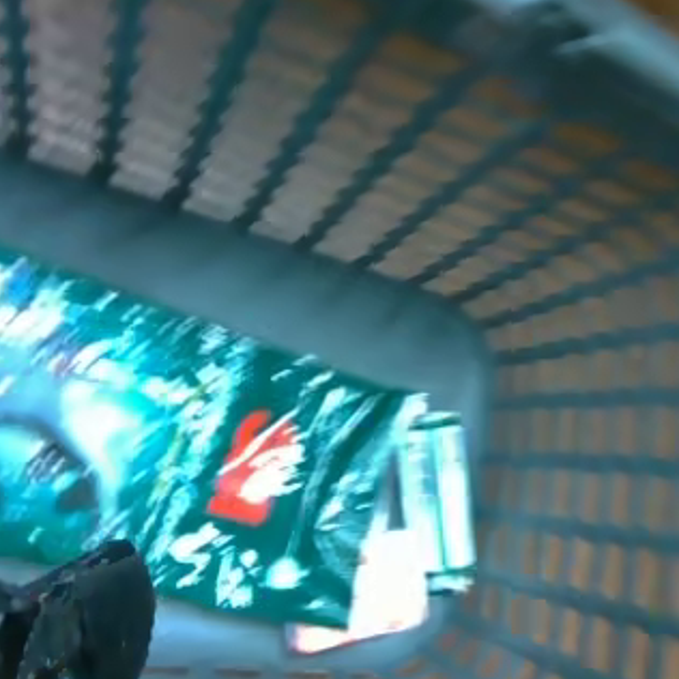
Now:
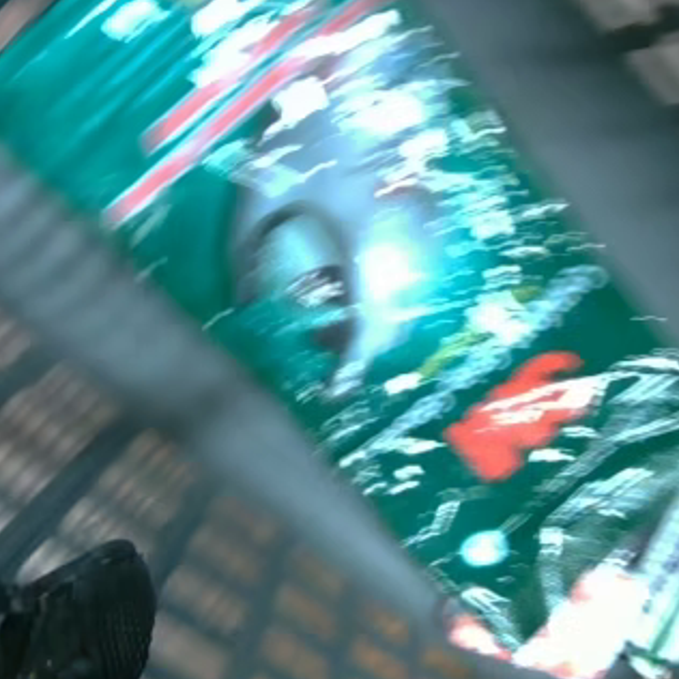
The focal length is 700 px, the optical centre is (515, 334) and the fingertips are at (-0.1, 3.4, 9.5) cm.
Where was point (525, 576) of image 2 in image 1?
[322, 573]
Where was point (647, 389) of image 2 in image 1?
[330, 403]
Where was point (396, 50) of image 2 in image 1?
[12, 282]
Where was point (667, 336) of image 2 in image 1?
[321, 363]
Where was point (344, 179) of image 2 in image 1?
[24, 380]
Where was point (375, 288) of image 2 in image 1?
[91, 444]
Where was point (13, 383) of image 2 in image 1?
out of view
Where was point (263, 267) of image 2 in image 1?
out of view
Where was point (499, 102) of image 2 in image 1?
[110, 279]
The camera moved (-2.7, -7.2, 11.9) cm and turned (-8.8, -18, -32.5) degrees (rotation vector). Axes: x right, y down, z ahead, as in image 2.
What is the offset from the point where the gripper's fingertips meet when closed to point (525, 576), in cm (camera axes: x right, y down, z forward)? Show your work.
Same point in image 1: (322, 573)
Lens distortion: small
Corrected for the turn = (322, 573) rotated by (8.8, 18, 32.5) degrees = (478, 383)
Disparity in y = 383 - 576 = -193 px
Pixels from centre = 383 - 334 = 49 px
Depth = (focal length * move down - pixels from centre * move ahead) / disparity = (700 * (-7.2) - 49 * 11.9) / (-193) = (-5040 - 583.1) / (-193) = -5623.1 / (-193) = 29.1 cm
Right of the camera = (x - centre x) * depth / focal length = (525 - 515) * 29.1 / 700 = 0.4 cm
Down from the camera = (y - centre y) * depth / focal length = (576 - 334) * 29.1 / 700 = 10.1 cm
From the fingertips = (right, down, depth) - fingertips = (0.4, 10.1, 29.1) - (-0.1, 3.4, 9.5) = (0.5, 6.7, 19.6) cm
Between the fingers? no
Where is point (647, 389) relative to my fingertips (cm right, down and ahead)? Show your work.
Same point in image 1: (330, 403)
Lens distortion: small
Corrected for the turn = (330, 403) rotated by (8.8, 18, 32.5) degrees = (565, 253)
Disparity in y = 253 - 389 = -136 px
Pixels from centre = 253 - 334 = -81 px
Depth = (focal length * move down - pixels from centre * move ahead) / disparity = (700 * (-7.2) - (-81) * 11.9) / (-136) = (-5040 - (-963.9)) / (-136) = -4076.1 / (-136) = 30.0 cm
Right of the camera = (x - centre x) * depth / focal length = (647 - 515) * 30.0 / 700 = 5.7 cm
Down from the camera = (y - centre y) * depth / focal length = (389 - 334) * 30.0 / 700 = 2.4 cm
From the fingertips = (right, down, depth) - fingertips = (5.7, 2.4, 30.0) - (-0.1, 3.4, 9.5) = (5.8, -1.0, 20.5) cm
Between the fingers? no
